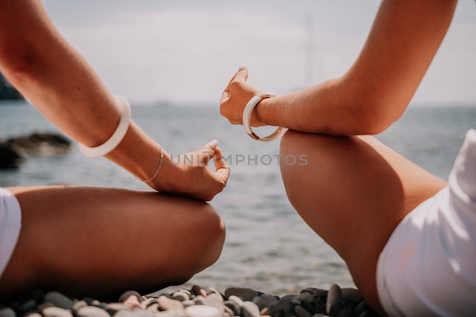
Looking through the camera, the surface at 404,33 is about 62.1 cm away.
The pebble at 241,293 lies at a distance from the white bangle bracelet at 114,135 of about 29.5 cm.
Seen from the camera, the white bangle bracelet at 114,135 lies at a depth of 71.6 cm.
